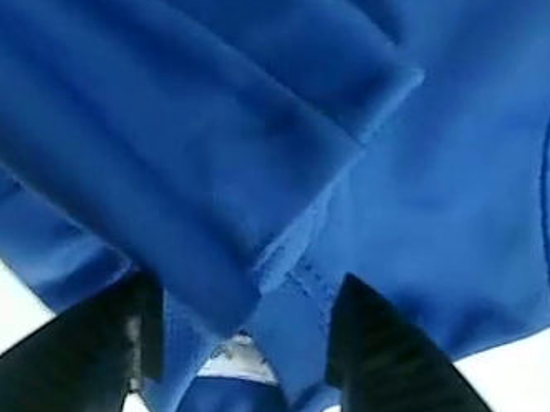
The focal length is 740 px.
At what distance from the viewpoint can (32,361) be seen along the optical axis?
0.106 metres

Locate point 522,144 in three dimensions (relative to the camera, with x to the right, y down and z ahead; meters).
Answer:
(0.054, -0.013, 0.169)

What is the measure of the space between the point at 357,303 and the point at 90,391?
0.162 feet

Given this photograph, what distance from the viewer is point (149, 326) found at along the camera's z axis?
128 mm

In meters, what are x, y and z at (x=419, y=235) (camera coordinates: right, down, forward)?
(0.032, 0.007, 0.172)

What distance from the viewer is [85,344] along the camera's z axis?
112mm

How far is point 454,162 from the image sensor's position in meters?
0.168

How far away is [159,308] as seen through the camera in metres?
0.133

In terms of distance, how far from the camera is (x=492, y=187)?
0.171 m

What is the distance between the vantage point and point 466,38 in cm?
16.2

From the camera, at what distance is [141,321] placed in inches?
4.95

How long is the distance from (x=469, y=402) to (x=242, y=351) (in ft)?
0.266

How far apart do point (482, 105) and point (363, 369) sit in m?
0.078

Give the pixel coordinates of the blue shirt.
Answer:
(154, 12)
